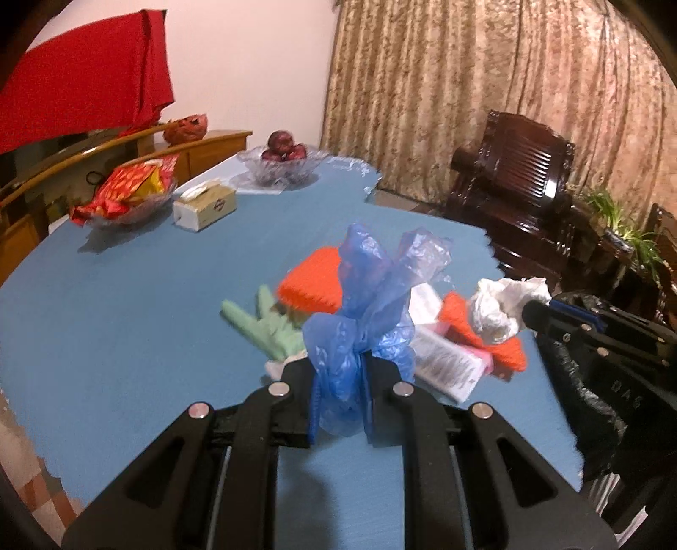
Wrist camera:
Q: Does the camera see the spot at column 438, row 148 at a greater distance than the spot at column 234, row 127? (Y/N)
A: Y
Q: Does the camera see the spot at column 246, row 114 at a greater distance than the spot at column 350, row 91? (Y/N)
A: N
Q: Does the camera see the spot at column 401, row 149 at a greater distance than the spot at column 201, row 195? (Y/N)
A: Y
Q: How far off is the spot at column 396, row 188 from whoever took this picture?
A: 229 cm
